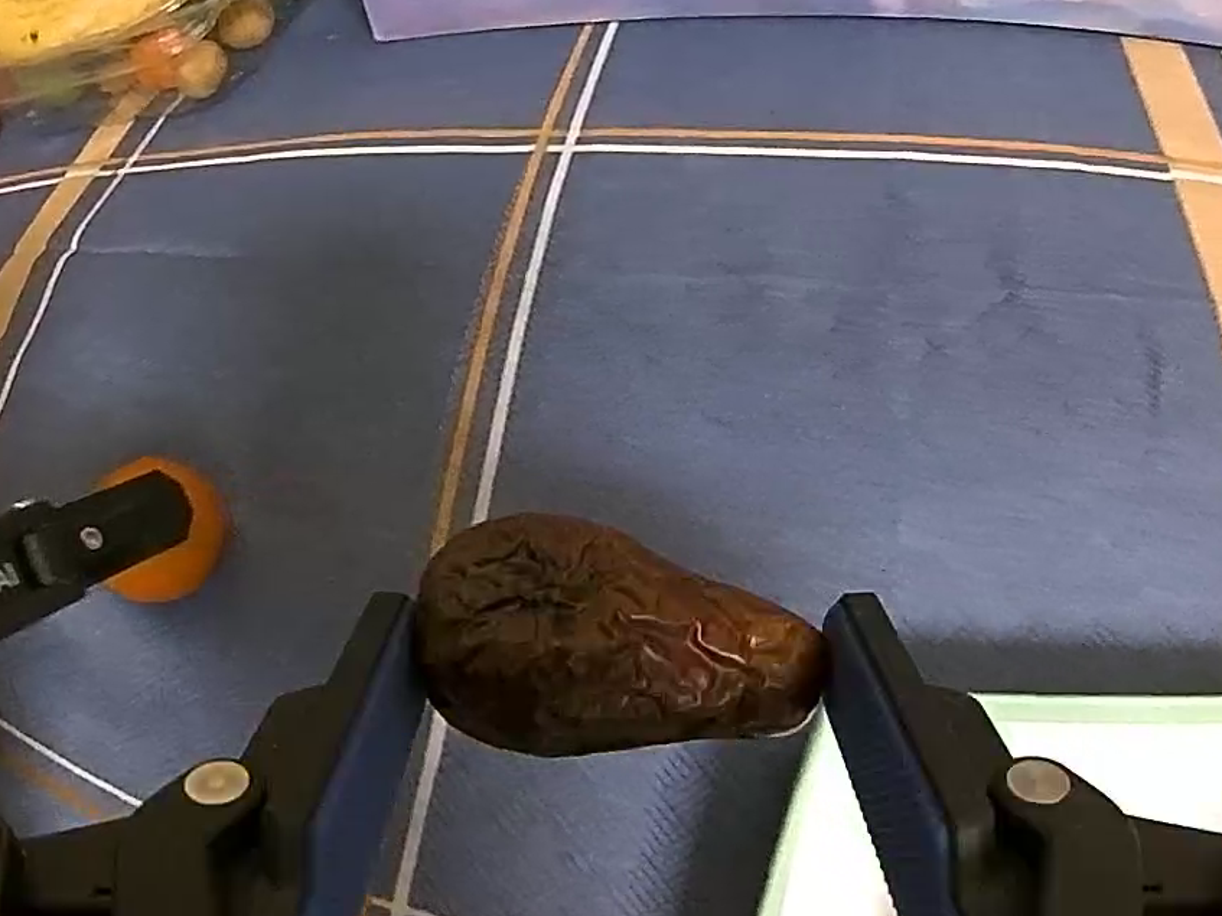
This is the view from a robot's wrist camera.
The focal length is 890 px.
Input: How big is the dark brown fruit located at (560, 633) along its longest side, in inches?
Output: 2.1 inches
